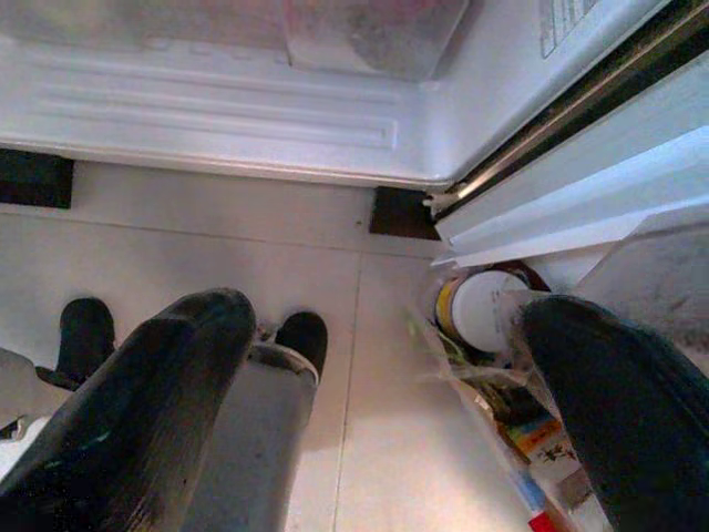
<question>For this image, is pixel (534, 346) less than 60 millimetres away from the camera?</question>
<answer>no</answer>
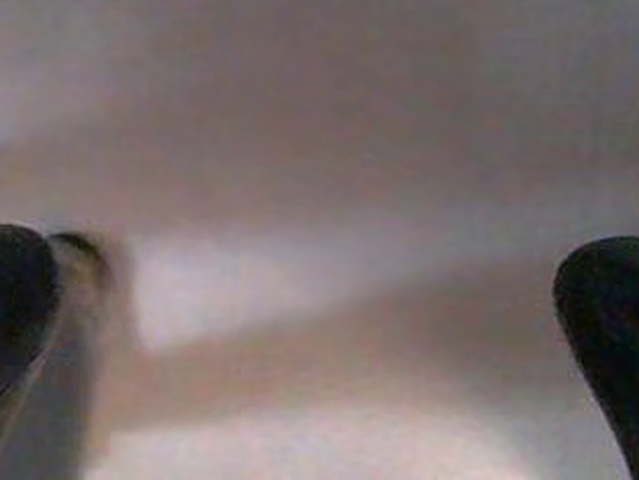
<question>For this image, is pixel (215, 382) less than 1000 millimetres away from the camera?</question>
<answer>yes</answer>
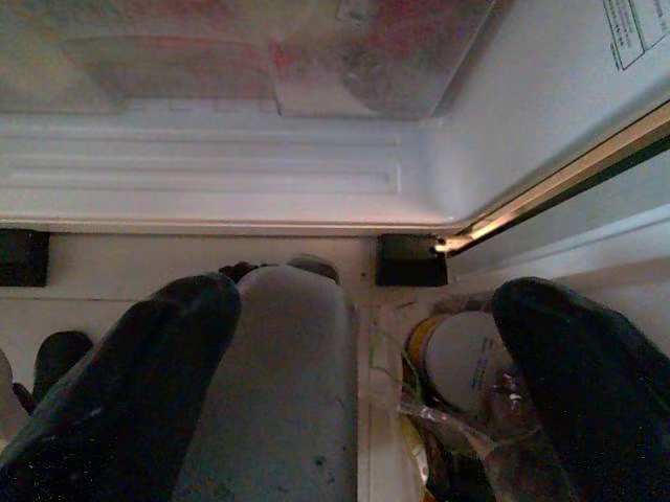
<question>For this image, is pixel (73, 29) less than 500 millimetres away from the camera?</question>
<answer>yes</answer>
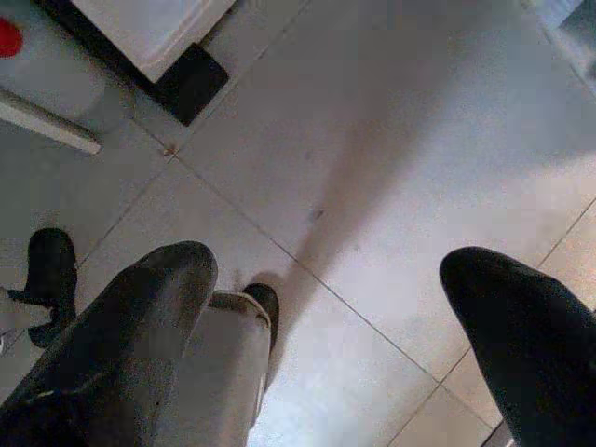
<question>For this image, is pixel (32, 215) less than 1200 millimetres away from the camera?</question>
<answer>yes</answer>
